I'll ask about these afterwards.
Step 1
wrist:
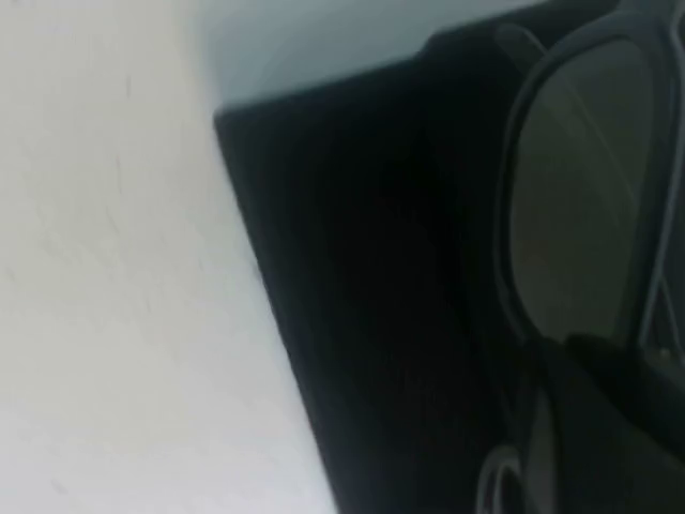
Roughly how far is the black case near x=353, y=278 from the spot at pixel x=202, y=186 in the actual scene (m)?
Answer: 0.065 metres.
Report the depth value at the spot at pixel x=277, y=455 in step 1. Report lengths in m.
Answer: 0.251 metres.
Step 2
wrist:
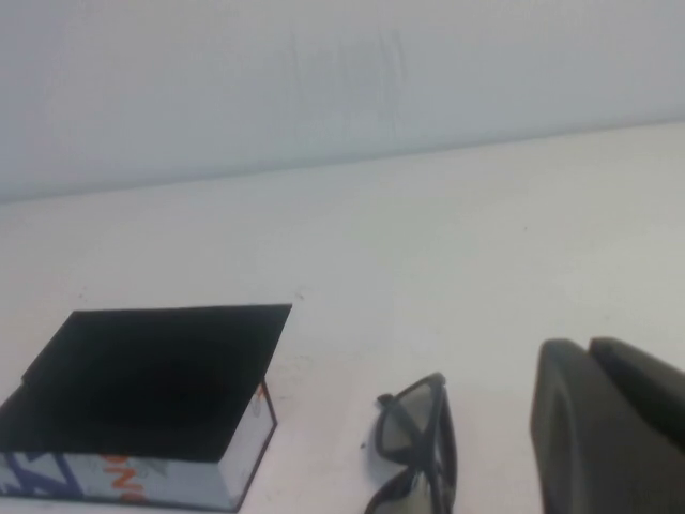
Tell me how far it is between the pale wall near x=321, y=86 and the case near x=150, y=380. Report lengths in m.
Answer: 0.446 metres.
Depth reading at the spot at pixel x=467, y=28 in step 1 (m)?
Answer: 0.226 metres.
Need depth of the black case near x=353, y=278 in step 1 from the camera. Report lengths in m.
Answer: 0.236 metres.
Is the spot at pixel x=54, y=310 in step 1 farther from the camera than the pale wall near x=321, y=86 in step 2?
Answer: No.
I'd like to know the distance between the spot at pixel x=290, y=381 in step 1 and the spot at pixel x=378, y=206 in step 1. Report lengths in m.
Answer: 0.075 metres.
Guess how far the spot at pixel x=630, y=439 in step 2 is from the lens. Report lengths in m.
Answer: 0.081 metres.
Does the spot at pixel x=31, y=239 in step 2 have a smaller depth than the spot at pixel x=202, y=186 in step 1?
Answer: No.
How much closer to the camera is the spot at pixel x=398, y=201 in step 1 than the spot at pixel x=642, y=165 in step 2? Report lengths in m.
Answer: 0.394 metres.
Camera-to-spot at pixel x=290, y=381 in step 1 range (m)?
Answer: 0.247 metres.
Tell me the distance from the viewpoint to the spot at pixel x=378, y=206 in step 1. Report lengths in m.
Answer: 0.233 metres.
